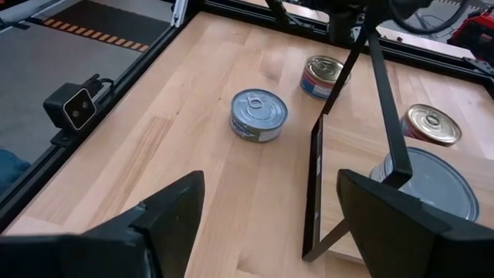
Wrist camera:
1. Looking down the gripper's axis, how far ahead of the tips is the blue-and-red-labelled tin at (323, 66) (inches)?
Moving straight along its axis, the tool tip reaches the level of the blue-and-red-labelled tin at (323, 66) after 15.0 in.
2. For alignment with the blue-and-red-labelled tin at (323, 66), is a left correction of the hand required? (Y/N)
N
3. How far are the pincers' tips from the silver lid at (259, 110) (inches)?
Distance from the fingertips to the silver lid at (259, 110): 10.6 in.
4. Vertically, in the gripper's view, how far is the blue-and-red-labelled tin at (323, 66) from the jaws' center line (inches)?
The gripper's vertical error to the blue-and-red-labelled tin at (323, 66), expressed in its own frame, is 0.7 in up.
